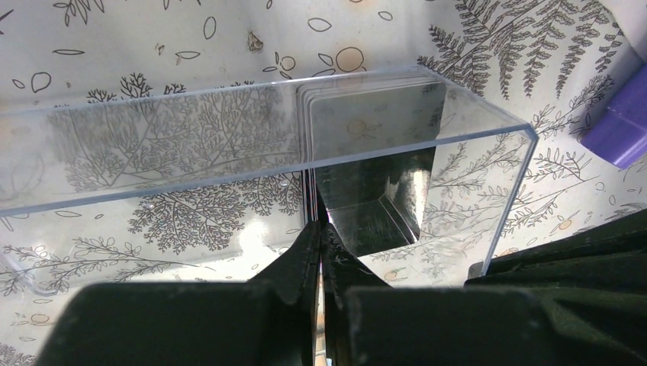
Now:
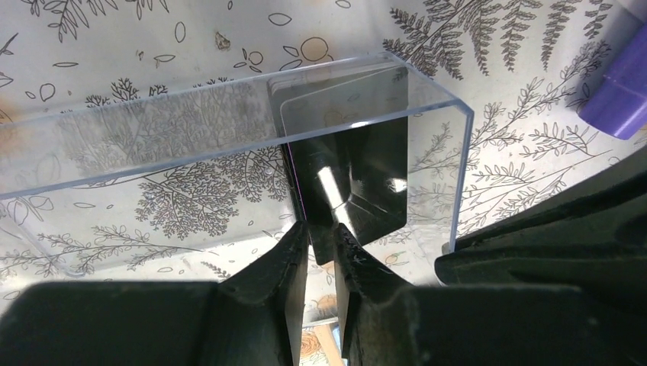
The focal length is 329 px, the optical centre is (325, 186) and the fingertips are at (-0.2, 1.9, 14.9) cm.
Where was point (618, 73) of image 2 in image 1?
[622, 107]
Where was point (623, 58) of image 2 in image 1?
[626, 93]
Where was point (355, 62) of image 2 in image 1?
[389, 74]
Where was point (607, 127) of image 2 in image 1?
[608, 156]
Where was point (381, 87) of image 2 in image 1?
[411, 100]
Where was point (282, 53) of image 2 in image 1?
[316, 61]
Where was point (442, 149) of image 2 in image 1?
[456, 168]
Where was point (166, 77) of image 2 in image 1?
[186, 76]
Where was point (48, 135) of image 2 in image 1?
[34, 132]
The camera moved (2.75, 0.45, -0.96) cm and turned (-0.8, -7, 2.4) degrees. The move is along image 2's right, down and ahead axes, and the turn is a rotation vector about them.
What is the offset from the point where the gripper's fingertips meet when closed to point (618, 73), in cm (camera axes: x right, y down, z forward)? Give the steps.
In image 1: (622, 107)
Lens distortion: small
Corrected for the turn = (622, 107) rotated by (0.8, 7, -2.4) degrees = (702, 76)
Parallax in x = 702 - 618 = 84 px
Pixels from centre = 702 - 325 = 377 px
Depth = (focal length * move right - pixels from centre * move ahead) / parallax = (329 * 2.75 - 377 * (-0.96)) / 84 = (904.75 - (-361.92)) / 84 = 1266.67 / 84 = 15.1 cm
Right of the camera ~ 13.6 cm
Down from the camera ~ -5.3 cm
Offset = (right, down, depth) - fingertips = (13.6, -5.3, 15.1) - (-0.2, 1.9, 14.9) = (13.8, -7.2, 0.2) cm
Is that point where the fingertips would close? no
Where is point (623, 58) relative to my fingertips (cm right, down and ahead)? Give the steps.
In image 1: (626, 93)
Lens distortion: small
Corrected for the turn = (626, 93) rotated by (0.8, 7, -2.4) degrees = (706, 60)
Parallax in x = 706 - 623 = 83 px
Pixels from centre = 706 - 325 = 381 px
Depth = (focal length * move right - pixels from centre * move ahead) / parallax = (329 * 2.75 - 381 * (-0.96)) / 83 = (904.75 - (-365.76)) / 83 = 1270.51 / 83 = 15.3 cm
Right of the camera ~ 14.1 cm
Down from the camera ~ -6.0 cm
Offset = (right, down, depth) - fingertips = (14.1, -6.0, 15.3) - (-0.2, 1.9, 14.9) = (14.3, -7.9, 0.4) cm
Is that point where the fingertips would close? no
